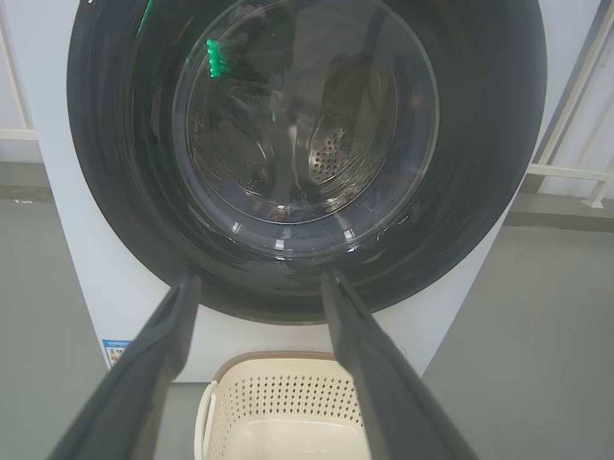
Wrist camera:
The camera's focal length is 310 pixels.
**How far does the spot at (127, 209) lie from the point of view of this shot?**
35.4 cm

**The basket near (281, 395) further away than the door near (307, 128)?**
yes

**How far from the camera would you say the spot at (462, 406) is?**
63.5 cm

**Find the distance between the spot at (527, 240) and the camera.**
139.4 cm

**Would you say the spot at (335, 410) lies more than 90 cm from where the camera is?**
no

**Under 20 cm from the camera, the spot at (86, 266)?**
no

